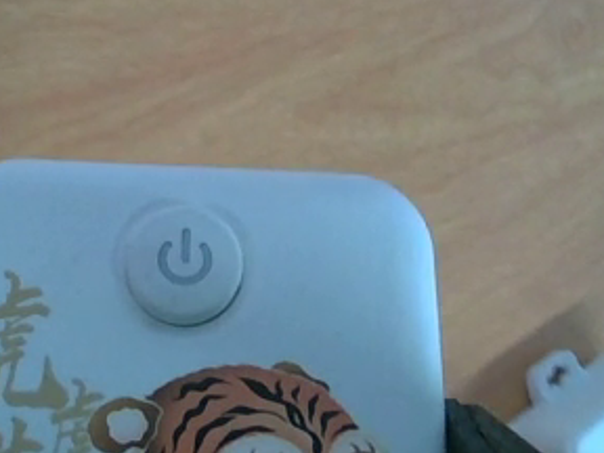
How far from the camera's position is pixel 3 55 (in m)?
0.20

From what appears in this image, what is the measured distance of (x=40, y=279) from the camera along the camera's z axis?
85 millimetres

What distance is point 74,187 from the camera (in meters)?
0.09

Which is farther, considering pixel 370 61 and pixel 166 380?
pixel 370 61

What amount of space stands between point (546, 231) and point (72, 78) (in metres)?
0.21

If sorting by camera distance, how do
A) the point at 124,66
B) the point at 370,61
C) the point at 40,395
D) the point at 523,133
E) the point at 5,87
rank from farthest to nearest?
the point at 523,133
the point at 370,61
the point at 124,66
the point at 5,87
the point at 40,395

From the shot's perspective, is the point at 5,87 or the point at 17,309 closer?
the point at 17,309

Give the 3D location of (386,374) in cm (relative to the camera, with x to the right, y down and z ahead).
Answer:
(0.8, 1.5, 8.9)

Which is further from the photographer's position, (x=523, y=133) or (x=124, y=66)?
(x=523, y=133)

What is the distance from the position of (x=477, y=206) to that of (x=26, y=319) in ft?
0.84

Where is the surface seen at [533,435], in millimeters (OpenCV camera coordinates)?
(77, 70, 299)

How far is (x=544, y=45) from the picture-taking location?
1.198 ft

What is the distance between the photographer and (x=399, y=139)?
29.7cm

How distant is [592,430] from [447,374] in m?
0.05

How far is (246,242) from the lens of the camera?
0.09 m

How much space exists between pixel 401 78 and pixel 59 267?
23.2 centimetres

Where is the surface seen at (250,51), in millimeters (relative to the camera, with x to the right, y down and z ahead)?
(-16, -55, 256)

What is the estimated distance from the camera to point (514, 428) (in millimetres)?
307

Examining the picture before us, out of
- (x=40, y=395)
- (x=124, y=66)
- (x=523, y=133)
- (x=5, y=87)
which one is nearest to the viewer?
(x=40, y=395)

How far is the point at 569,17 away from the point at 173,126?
0.22m

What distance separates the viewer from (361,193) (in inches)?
3.73

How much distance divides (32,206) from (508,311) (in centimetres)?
26.2

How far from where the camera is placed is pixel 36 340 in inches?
3.26
